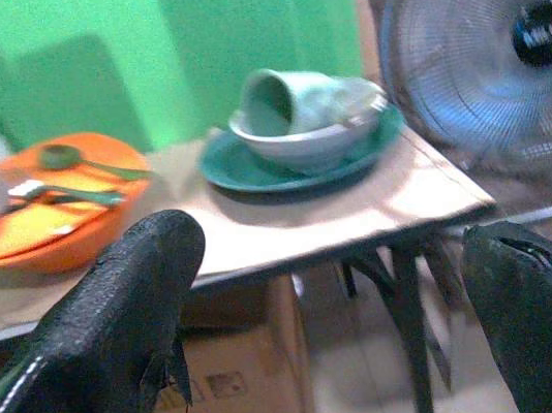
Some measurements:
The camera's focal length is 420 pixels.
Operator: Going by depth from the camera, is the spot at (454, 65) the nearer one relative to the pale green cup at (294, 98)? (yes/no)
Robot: No
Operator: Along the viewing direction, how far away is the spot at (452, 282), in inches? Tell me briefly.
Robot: Measured from the camera, the spot at (452, 282) is 29.3 in away.
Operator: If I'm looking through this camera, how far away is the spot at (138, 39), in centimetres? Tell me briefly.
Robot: Looking through the camera, the spot at (138, 39) is about 53.5 cm away.
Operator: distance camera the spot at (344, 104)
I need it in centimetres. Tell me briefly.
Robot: Looking through the camera, the spot at (344, 104) is about 39.7 cm away.
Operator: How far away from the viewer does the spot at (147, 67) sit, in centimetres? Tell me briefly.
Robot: The spot at (147, 67) has a depth from the camera of 55.1 cm.
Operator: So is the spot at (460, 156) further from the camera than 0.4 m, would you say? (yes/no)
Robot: Yes
